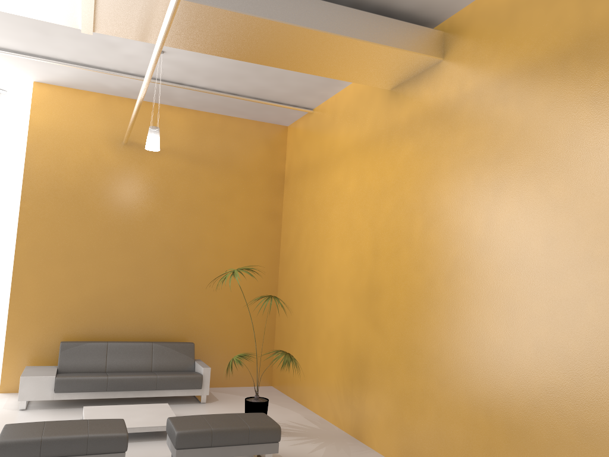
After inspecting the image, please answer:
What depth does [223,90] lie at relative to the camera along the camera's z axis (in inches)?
303

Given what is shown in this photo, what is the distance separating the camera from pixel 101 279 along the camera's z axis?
26.2 feet

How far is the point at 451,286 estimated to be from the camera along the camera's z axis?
191 inches

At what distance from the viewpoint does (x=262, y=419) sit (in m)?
5.26

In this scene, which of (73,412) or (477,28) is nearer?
(477,28)

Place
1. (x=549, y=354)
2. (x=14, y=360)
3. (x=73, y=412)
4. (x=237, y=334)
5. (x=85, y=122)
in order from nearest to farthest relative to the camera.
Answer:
(x=549, y=354), (x=73, y=412), (x=14, y=360), (x=85, y=122), (x=237, y=334)

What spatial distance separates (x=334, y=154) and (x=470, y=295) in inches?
135

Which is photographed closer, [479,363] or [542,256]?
[542,256]

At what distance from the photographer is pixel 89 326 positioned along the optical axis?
7.87 meters

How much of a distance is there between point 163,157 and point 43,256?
2.32 metres

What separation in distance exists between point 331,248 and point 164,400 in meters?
3.21

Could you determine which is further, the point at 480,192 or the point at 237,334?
the point at 237,334

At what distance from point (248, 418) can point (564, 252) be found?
332cm

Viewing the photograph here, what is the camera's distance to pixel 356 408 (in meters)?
6.25

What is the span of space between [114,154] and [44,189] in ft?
3.71

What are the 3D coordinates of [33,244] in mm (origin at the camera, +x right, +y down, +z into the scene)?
(-3936, 228, 7645)

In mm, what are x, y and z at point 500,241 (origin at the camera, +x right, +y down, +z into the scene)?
(1612, 110, 4338)

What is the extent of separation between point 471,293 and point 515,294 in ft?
1.66

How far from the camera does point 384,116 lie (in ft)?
20.5

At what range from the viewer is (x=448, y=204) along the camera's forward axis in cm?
500

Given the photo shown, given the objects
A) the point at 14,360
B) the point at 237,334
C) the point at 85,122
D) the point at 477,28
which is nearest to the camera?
the point at 477,28

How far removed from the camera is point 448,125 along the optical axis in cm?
511

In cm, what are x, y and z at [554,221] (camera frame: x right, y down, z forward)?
(183, -5, 386)
